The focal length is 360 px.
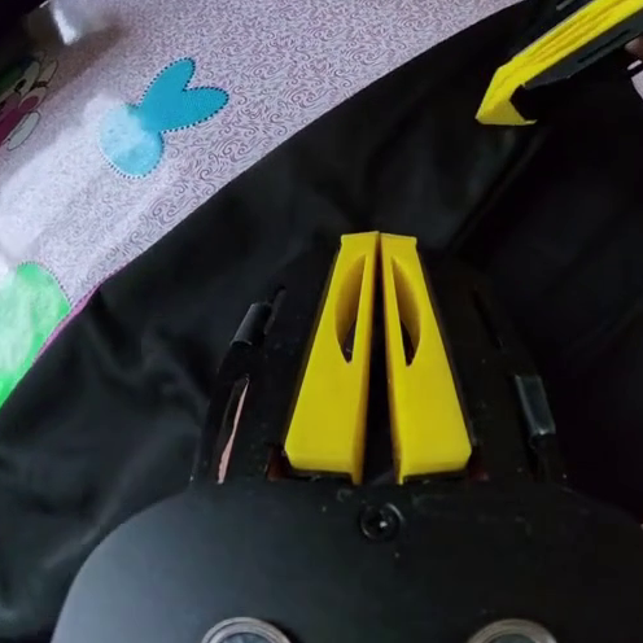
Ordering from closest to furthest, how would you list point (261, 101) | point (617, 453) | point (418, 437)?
1. point (418, 437)
2. point (617, 453)
3. point (261, 101)

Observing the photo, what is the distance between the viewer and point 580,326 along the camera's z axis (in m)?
0.135

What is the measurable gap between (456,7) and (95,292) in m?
0.277

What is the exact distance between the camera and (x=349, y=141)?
0.158 meters

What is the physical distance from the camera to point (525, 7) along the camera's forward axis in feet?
0.536

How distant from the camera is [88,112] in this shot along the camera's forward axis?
0.616ft

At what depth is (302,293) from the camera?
0.330 ft

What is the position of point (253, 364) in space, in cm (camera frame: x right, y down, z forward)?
(-1.6, 1.0, 8.5)

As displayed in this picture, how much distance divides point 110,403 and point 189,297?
59 millimetres

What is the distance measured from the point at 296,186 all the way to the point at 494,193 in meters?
0.092

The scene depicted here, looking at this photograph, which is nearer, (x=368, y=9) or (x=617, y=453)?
(x=617, y=453)

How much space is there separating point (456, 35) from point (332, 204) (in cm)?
14.3

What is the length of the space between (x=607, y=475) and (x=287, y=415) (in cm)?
14.8

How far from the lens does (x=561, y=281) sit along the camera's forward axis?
13.9 cm

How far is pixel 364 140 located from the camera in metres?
0.157

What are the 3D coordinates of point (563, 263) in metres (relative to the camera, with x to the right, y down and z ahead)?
(0.108, -0.022, 0.140)

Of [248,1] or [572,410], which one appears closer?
[572,410]

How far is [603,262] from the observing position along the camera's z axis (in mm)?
136

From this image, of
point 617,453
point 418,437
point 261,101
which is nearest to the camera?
point 418,437

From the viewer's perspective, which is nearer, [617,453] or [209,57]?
[617,453]

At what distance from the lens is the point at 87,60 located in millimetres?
197

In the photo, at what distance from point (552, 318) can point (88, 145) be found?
0.266 metres

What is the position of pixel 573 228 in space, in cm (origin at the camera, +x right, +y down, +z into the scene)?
(11.8, -4.0, 14.1)
